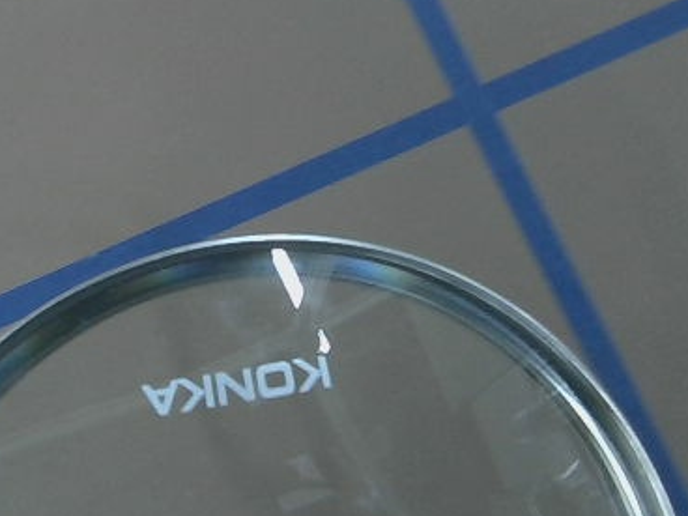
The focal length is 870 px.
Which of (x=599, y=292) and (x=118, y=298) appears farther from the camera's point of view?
(x=599, y=292)

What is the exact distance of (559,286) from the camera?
288 mm

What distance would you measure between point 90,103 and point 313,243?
0.113 metres

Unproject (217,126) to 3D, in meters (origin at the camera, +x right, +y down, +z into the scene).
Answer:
(-0.041, -0.043, 0.282)

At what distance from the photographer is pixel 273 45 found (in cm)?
28.5

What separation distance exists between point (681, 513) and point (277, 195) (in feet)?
0.528

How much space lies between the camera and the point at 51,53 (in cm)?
27.8

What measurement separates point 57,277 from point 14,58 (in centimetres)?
7.5

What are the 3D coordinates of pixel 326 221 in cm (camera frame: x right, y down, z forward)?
(-0.6, -1.2, 28.4)

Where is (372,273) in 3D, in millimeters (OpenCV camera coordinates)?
(7, 4, 211)

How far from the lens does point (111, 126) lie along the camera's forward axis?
279 millimetres

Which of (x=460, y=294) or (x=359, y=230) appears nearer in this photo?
(x=460, y=294)

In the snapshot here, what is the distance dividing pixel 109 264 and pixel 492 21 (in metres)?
0.150

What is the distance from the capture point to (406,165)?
0.287m

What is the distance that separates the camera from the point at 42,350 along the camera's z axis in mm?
204

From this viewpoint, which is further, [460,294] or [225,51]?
[225,51]

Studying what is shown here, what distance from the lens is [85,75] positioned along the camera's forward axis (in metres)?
0.279

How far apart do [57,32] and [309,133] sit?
3.59 inches

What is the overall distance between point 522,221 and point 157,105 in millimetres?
125

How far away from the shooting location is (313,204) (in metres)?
0.283

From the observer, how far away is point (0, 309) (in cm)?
27.2
